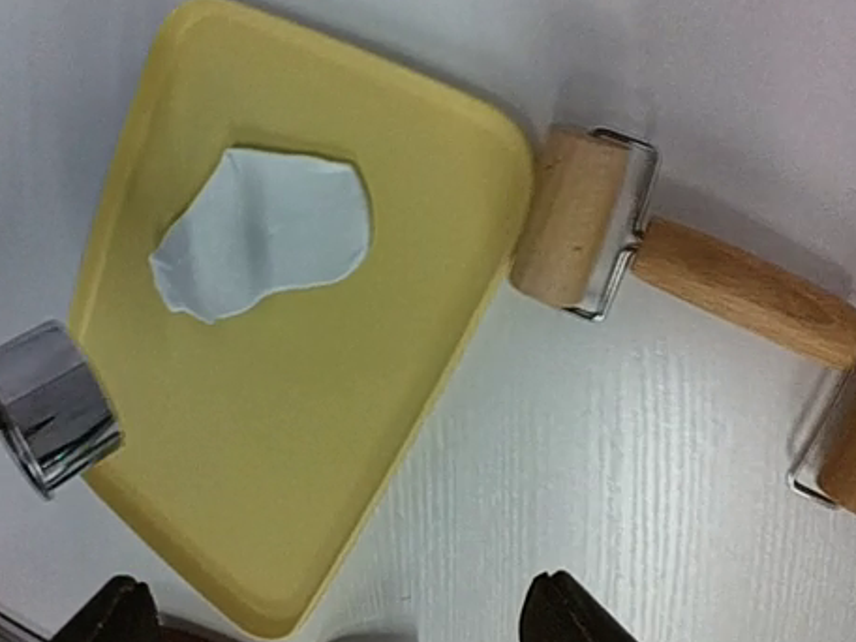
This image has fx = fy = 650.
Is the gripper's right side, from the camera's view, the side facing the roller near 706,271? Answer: yes
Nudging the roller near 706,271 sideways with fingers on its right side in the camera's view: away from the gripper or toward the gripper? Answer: toward the gripper
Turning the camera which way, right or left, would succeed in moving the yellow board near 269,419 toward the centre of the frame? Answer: left
